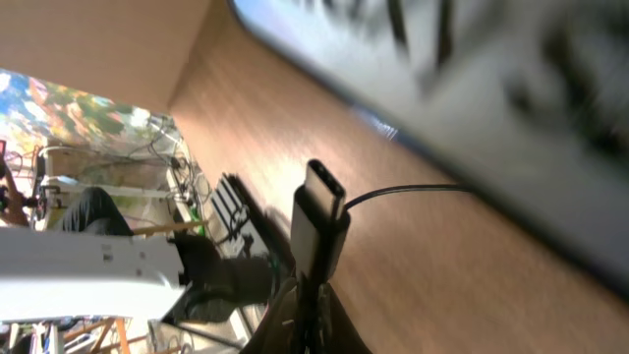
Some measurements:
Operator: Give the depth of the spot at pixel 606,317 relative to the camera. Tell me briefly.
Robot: Somewhere near 0.219 meters.
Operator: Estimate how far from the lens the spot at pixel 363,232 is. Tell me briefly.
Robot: It's about 0.360 meters away.
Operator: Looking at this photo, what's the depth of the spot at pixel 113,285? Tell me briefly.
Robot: 0.252 meters, roughly.
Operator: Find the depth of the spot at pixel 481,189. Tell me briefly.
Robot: The spot at pixel 481,189 sits about 0.282 meters away.
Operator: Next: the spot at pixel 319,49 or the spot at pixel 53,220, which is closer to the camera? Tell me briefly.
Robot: Going with the spot at pixel 319,49.
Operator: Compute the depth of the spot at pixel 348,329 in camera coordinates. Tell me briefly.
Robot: The spot at pixel 348,329 sits about 0.063 meters away.
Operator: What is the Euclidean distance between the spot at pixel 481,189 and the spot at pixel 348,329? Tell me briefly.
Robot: ~0.262 meters
